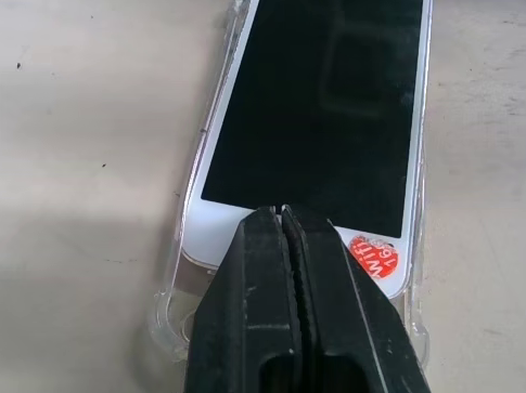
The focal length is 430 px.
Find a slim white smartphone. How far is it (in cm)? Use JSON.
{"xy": [317, 122], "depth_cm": 11.7}
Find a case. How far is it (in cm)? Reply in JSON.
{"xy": [187, 279], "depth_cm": 10.3}
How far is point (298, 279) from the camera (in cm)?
6.8
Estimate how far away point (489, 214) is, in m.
0.11
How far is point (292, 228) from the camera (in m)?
0.09
